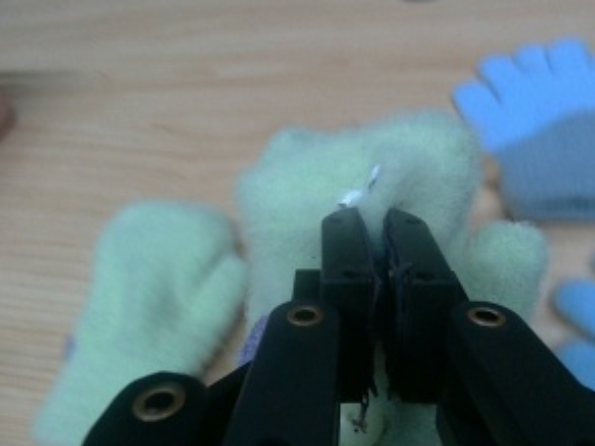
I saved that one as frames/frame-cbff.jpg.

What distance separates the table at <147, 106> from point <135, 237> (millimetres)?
about 146 mm
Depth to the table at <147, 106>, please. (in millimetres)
about 315 mm
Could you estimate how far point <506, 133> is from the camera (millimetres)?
about 212 mm
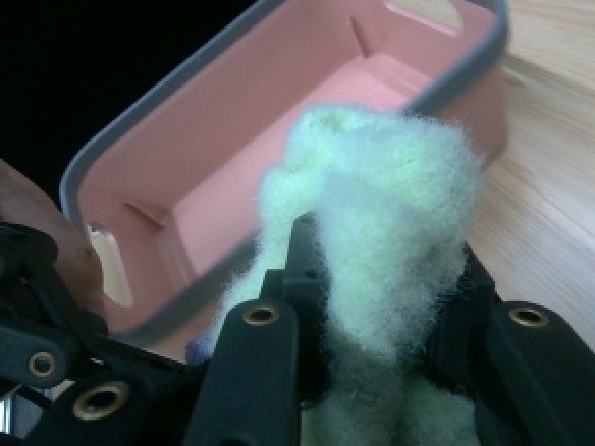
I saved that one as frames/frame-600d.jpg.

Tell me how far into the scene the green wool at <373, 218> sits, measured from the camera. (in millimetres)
about 70 mm
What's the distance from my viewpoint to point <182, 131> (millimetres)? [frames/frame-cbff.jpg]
about 289 mm
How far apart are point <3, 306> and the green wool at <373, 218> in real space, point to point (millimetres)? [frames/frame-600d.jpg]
about 64 mm
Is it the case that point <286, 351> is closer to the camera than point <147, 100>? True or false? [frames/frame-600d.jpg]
true
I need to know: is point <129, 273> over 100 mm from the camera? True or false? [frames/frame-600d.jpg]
true
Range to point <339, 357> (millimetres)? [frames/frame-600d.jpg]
about 75 mm
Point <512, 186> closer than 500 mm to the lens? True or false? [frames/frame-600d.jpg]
true
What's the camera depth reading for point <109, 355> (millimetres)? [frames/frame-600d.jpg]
about 82 mm
